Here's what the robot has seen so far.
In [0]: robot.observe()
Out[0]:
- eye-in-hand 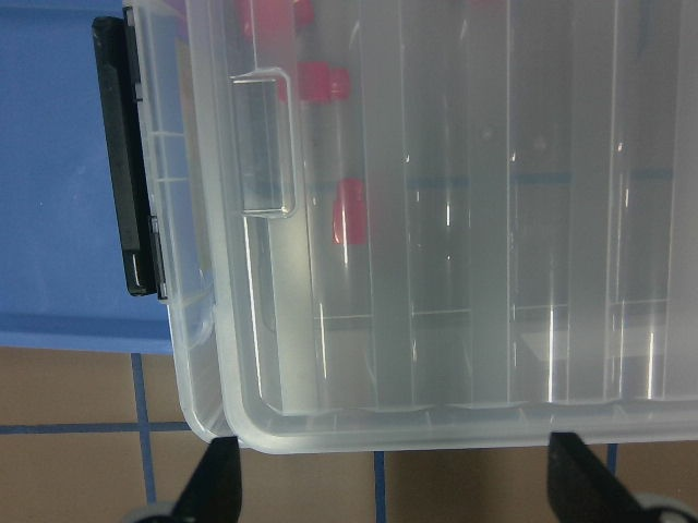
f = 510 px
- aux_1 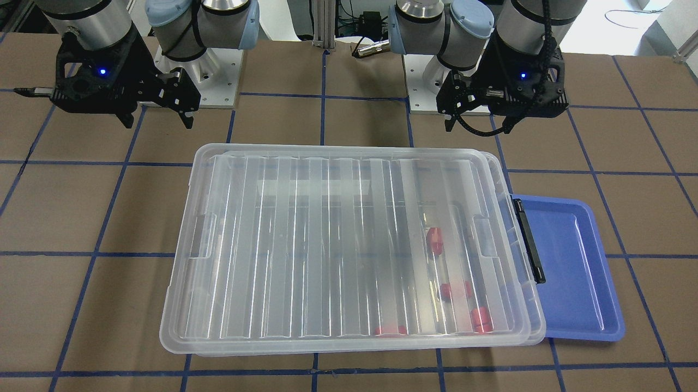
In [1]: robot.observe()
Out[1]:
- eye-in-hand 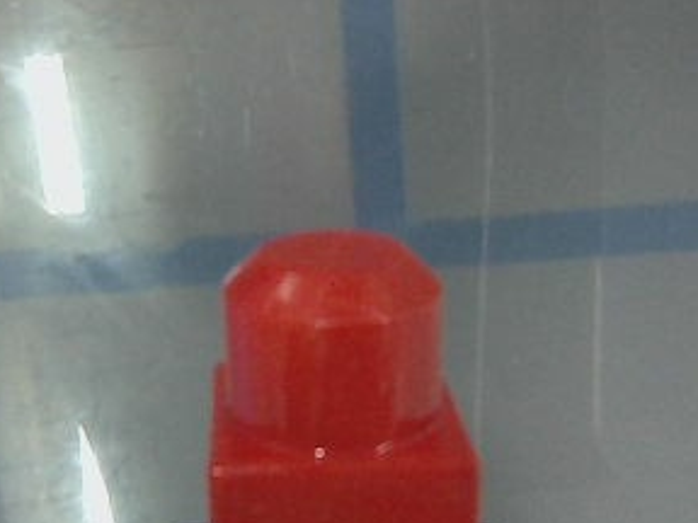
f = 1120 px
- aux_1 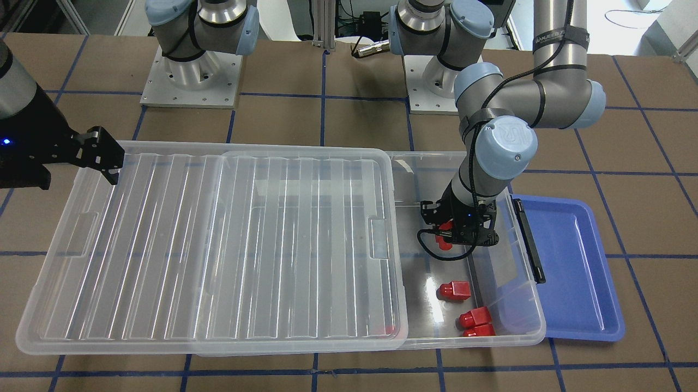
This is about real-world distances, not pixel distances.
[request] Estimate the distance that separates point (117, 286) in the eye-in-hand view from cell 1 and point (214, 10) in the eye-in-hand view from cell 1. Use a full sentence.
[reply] The distance separating point (117, 286) in the eye-in-hand view from cell 1 and point (214, 10) in the eye-in-hand view from cell 1 is roughly 5.7 cm.
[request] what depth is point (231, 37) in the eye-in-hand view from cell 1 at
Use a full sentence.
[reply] Point (231, 37) in the eye-in-hand view from cell 1 has a depth from the camera of 20.7 cm.
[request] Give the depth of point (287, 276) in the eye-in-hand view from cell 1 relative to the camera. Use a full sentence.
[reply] Point (287, 276) in the eye-in-hand view from cell 1 is at a depth of 14.0 cm.
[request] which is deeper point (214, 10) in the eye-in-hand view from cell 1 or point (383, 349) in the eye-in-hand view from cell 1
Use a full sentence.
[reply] Between point (214, 10) in the eye-in-hand view from cell 1 and point (383, 349) in the eye-in-hand view from cell 1, the one lying at greater depth is point (214, 10) in the eye-in-hand view from cell 1.
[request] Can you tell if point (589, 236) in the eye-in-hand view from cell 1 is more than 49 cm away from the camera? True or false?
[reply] false
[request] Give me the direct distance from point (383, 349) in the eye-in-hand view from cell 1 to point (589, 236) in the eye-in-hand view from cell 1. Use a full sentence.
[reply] In the real scene, point (383, 349) in the eye-in-hand view from cell 1 and point (589, 236) in the eye-in-hand view from cell 1 are separated by 10.0 cm, point to point.
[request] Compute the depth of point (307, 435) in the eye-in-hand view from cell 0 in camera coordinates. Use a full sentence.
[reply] The camera sees point (307, 435) in the eye-in-hand view from cell 0 at a depth of 33.9 cm.
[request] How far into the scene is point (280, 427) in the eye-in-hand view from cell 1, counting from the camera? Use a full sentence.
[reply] Point (280, 427) in the eye-in-hand view from cell 1 has a depth from the camera of 13.7 cm.
